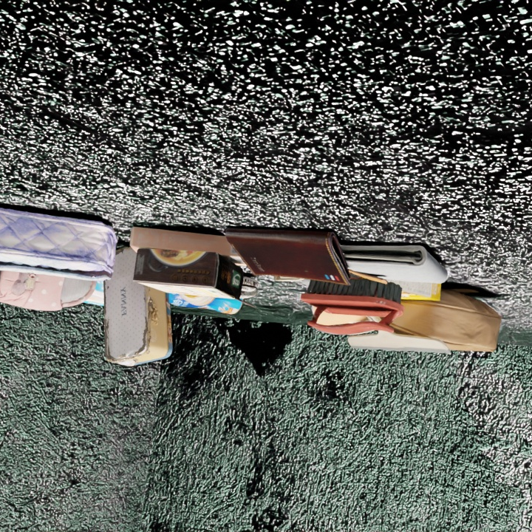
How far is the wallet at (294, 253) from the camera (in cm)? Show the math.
Edges: (229, 242), (344, 256)
Actual size ≈ 13.0 cm
Size in the image = √((344 - 229)² + (256 - 242)²) = 116 px
Focal length ≈ 680 px
Distance from the camera = focal length · actual size / size in the image = 680 · 13.0 / 116 = 76.2 cm
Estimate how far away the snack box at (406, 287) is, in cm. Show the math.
Edges: (353, 276), (440, 289)
Actual size ≈ 12.6 cm
Size in the image = √((440 - 353)² + (289 - 276)²) = 88 px
Distance from the camera = focal length · actual size / size in the image = 680 · 12.6 / 88 = 97.4 cm
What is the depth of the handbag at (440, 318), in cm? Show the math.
Edges: (402, 304), (499, 334)
Actual size ≈ 16.0 cm
Size in the image = √((499 - 402)² + (334 - 304)²) = 102 px
Distance from the camera = focal length · actual size / size in the image = 680 · 16.0 / 102 = 106.7 cm
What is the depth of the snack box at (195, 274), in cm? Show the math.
Edges: (134, 267), (243, 278)
Actual size ≈ 13.4 cm
Size in the image = √((243 - 134)² + (278 - 267)²) = 110 px
Distance from the camera = focal length · actual size / size in the image = 680 · 13.4 / 110 = 82.8 cm
